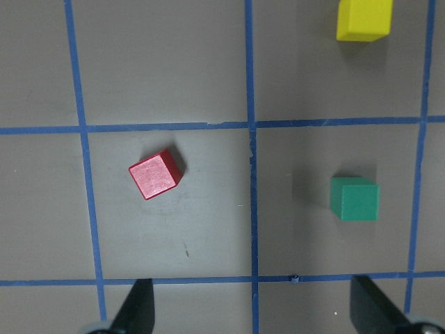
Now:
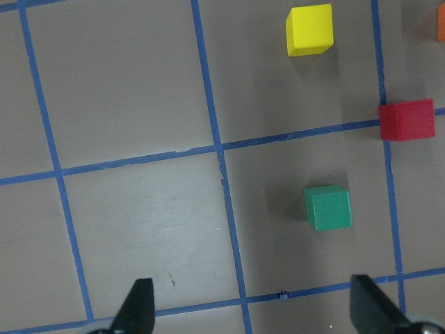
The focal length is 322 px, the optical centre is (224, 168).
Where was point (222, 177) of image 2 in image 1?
[251, 155]
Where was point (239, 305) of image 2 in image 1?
[249, 283]
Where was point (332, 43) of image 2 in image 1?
[387, 32]
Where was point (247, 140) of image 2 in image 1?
[281, 121]
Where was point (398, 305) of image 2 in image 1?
[403, 303]
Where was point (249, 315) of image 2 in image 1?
[258, 293]
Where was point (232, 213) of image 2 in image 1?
[256, 192]
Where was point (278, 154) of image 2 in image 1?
[311, 139]
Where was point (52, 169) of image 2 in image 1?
[77, 124]
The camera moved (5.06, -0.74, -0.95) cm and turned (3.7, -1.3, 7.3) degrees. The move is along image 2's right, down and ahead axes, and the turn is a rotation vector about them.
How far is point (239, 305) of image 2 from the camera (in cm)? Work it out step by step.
In image 1: (249, 283)
Lens distortion: small
Corrected for the turn = (249, 283) rotated by (-3.7, 1.3, -7.3) degrees = (273, 303)
Disparity in x = 273 - 239 = 34 px
Pixels from centre = 273 - 224 = 49 px
Depth = (focal length * move right - pixels from centre * move ahead) / disparity = (322 * 5.06 - 49 * (-0.95)) / 34 = (1629.32 - (-46.55)) / 34 = 1675.87 / 34 = 49.3 cm
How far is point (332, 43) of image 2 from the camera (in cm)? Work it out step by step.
In image 1: (387, 32)
Lens distortion: small
Corrected for the turn = (387, 32) rotated by (-3.7, 1.3, -7.3) degrees = (375, 35)
Disparity in x = 375 - 332 = 43 px
Pixels from centre = 375 - 224 = 151 px
Depth = (focal length * move right - pixels from centre * move ahead) / disparity = (322 * 5.06 - 151 * (-0.95)) / 43 = (1629.32 - (-143.45)) / 43 = 1772.77 / 43 = 41.2 cm
